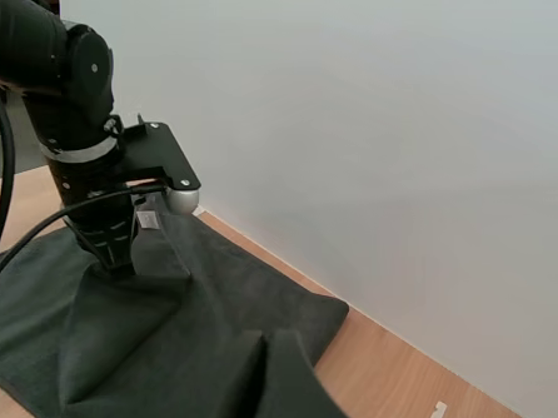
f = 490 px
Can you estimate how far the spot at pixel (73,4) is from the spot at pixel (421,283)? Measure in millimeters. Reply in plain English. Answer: The spot at pixel (421,283) and the spot at pixel (73,4) sit about 672 mm from each other.
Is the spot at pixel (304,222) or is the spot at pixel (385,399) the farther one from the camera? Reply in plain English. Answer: Comparing the spot at pixel (304,222) with the spot at pixel (385,399), the object at greater depth is the spot at pixel (304,222).
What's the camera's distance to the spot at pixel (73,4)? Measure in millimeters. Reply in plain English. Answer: The depth at the spot at pixel (73,4) is 786 mm.
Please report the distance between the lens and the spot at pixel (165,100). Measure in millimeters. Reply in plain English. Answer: The spot at pixel (165,100) is at a depth of 746 mm.
